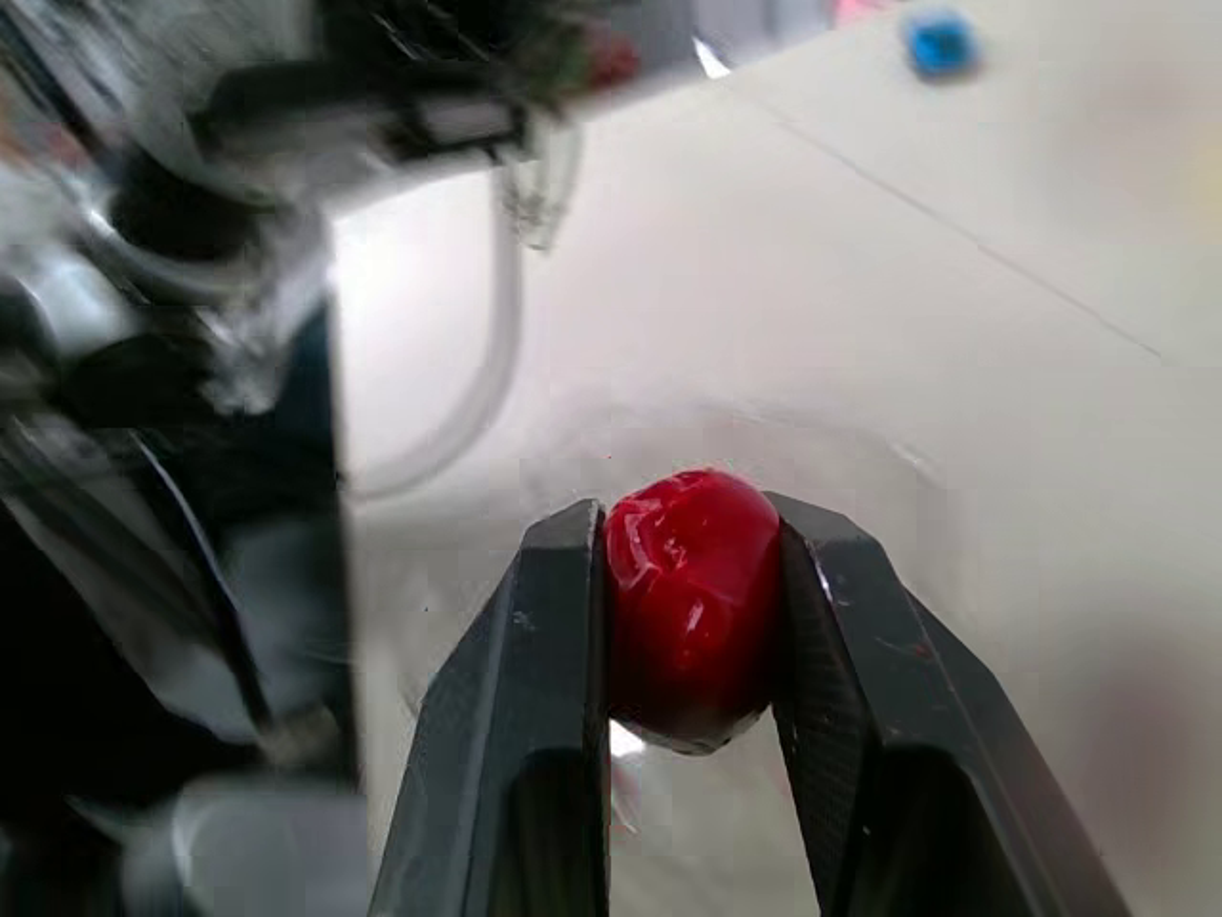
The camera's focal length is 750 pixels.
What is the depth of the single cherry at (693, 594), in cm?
8.2
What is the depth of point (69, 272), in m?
0.283
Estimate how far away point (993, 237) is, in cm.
42.7
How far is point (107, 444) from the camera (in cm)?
32.1
